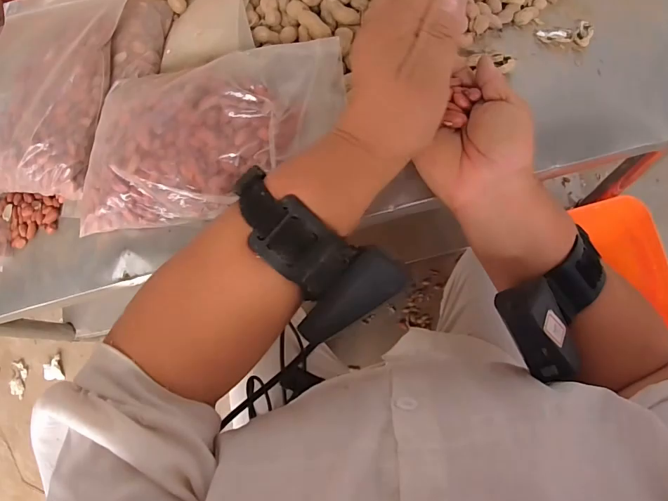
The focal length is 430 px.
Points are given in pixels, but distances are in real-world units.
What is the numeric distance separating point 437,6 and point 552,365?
0.218 meters

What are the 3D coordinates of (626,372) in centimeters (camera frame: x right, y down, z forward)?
(19.8, 8.4, 23.4)

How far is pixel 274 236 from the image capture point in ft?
0.742

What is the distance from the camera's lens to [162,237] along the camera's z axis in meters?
0.338

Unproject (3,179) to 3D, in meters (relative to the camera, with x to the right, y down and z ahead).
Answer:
(-0.326, -0.068, 0.328)

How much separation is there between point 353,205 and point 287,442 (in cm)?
13.6

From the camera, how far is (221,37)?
349 millimetres

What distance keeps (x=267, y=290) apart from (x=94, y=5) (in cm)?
33.3

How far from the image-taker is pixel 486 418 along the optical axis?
20.7 cm

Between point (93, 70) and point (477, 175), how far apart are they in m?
0.337

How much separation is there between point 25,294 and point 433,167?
391 mm

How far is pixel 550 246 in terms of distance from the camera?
0.241 metres

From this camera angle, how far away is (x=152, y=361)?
221 millimetres

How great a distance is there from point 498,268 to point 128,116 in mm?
304

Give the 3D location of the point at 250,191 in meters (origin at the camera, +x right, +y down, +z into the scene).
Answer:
(-0.047, -0.033, 0.239)

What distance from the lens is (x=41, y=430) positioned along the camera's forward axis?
7.87 inches

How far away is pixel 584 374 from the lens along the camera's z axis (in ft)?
0.759

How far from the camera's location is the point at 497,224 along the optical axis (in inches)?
9.82
